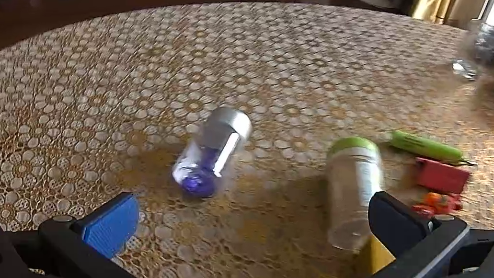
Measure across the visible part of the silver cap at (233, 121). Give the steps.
Actual size ≈ 3.5 cm
Edge pixels: (213, 111), (251, 131)
Size in pixels = √((251 - 213)² + (131 - 111)²) = 43 px
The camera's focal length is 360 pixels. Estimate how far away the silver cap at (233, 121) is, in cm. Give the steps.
Distance = focal length · actual size / size in pixels = 360 · 3.5 / 43 = 29.3 cm
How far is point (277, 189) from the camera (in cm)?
28.3
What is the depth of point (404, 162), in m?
0.323
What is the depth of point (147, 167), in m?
0.280
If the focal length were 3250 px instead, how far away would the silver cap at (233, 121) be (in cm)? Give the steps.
Distance = focal length · actual size / size in pixels = 3250 · 3.5 / 43 = 264.5 cm
